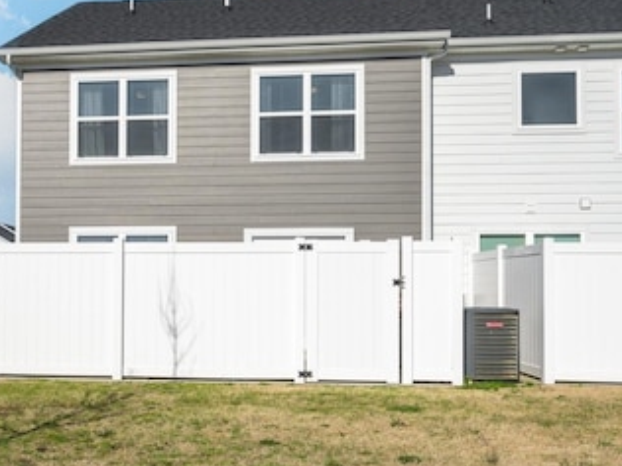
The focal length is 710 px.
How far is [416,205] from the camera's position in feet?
42.3

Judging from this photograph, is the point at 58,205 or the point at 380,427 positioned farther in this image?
the point at 58,205

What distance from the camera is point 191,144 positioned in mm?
13070

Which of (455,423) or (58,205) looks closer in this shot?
(455,423)

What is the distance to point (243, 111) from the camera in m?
13.1

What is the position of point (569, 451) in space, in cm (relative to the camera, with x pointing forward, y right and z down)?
(662, 233, 199)

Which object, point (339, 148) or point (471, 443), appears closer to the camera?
point (471, 443)

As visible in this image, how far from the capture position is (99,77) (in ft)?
43.8

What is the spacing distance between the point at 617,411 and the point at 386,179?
5.79 meters

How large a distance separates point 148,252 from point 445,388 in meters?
4.62

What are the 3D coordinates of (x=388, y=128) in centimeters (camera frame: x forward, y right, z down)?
(1303, 133, -181)

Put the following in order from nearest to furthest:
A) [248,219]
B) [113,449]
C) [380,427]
[113,449] < [380,427] < [248,219]

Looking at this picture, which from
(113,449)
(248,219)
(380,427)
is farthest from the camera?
(248,219)

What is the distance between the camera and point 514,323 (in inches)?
419

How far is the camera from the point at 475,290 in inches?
506

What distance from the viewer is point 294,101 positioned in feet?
43.3

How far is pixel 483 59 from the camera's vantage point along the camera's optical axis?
13.7m

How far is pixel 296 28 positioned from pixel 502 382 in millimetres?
7470

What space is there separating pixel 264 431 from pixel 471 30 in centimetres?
946

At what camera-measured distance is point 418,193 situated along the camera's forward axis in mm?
12912

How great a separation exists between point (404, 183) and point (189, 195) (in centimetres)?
382

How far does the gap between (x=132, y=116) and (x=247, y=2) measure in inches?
168

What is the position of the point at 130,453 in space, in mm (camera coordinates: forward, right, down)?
(6116, -1612, 1973)
